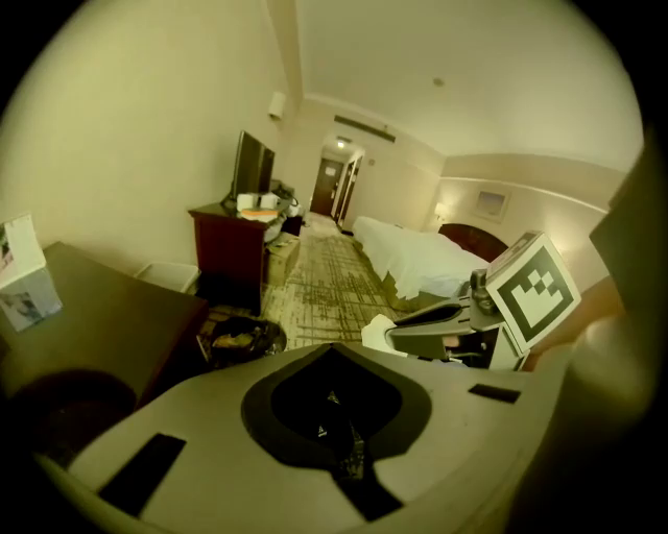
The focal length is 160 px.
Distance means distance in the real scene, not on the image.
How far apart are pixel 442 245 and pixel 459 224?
138.6 centimetres

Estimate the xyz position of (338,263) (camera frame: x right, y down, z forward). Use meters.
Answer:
(0.112, 0.010, 2.201)

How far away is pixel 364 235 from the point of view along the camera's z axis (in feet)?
8.116

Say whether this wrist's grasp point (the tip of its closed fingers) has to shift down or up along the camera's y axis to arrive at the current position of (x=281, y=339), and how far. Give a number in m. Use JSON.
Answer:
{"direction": "down", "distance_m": 0.400}

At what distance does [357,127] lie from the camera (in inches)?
114.79

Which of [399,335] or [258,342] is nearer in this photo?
[399,335]

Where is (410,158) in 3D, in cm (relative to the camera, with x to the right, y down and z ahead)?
(198.9, -260.9, 326.3)

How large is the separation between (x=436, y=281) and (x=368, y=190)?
292.7 centimetres

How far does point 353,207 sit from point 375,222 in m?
1.357

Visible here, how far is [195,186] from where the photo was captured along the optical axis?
2.156 ft

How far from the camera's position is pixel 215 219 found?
698mm

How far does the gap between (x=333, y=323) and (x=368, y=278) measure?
100.2 cm

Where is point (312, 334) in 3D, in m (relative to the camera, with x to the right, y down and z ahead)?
(-0.124, 0.495, 1.028)

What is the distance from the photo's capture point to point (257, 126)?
3.717 feet

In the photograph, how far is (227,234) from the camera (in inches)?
29.78

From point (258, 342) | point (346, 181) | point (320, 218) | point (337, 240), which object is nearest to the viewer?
point (258, 342)

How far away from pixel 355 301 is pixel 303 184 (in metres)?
2.878

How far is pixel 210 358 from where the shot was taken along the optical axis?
2.151 feet

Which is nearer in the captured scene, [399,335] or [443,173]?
[399,335]

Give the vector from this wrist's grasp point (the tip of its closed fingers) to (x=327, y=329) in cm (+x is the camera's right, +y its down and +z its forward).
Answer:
(-3.4, 43.6, 99.8)

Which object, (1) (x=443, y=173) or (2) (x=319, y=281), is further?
(1) (x=443, y=173)

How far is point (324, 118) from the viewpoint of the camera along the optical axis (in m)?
2.715

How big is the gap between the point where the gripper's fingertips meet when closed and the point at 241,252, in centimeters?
87.7

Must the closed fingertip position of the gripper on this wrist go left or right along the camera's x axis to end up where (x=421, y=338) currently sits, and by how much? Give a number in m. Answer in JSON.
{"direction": "right", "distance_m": 0.086}

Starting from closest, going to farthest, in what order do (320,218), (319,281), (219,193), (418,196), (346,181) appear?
(219,193)
(319,281)
(418,196)
(346,181)
(320,218)

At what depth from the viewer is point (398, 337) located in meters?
0.162

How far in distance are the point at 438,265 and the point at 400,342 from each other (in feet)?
4.925
